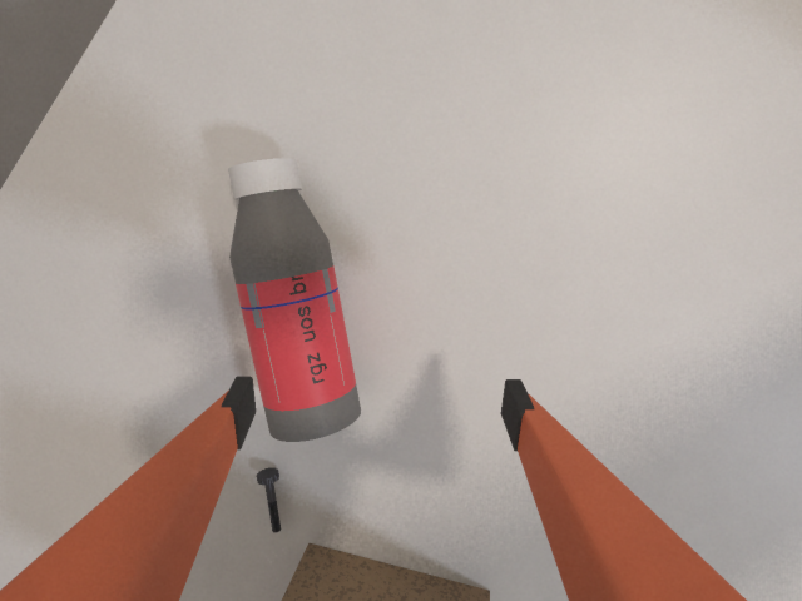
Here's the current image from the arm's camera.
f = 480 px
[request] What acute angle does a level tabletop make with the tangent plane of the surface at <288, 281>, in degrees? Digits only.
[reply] 25
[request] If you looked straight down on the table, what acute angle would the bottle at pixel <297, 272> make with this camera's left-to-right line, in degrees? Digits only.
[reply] 81
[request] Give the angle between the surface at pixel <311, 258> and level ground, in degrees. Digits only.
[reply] 55
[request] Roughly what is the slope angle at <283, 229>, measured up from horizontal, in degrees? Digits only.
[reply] 38
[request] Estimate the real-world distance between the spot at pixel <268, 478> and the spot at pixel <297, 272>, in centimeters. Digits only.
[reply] 12.5
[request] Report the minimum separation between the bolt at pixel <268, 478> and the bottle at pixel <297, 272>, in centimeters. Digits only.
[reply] 3.9
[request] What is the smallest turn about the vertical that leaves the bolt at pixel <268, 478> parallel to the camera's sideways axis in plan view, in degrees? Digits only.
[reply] 84
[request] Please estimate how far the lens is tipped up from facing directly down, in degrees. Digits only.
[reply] 14
